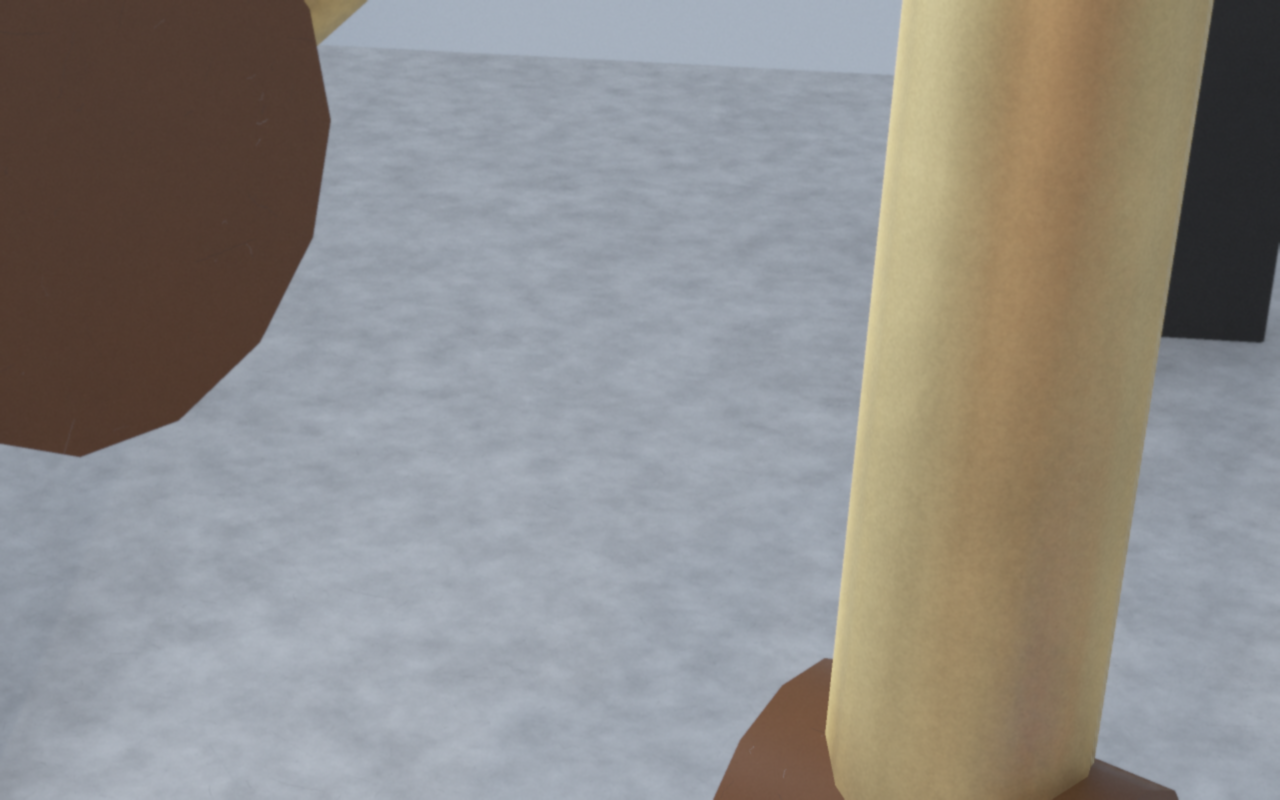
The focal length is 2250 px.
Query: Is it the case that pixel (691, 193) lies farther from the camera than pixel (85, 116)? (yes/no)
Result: Yes.
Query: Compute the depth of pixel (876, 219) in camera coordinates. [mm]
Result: Approx. 3894 millimeters.
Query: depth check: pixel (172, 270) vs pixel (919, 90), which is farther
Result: Pixel (919, 90).
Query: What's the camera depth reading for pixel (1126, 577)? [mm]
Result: Approx. 2696 millimeters.
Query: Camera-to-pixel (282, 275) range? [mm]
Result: Approx. 247 millimeters.
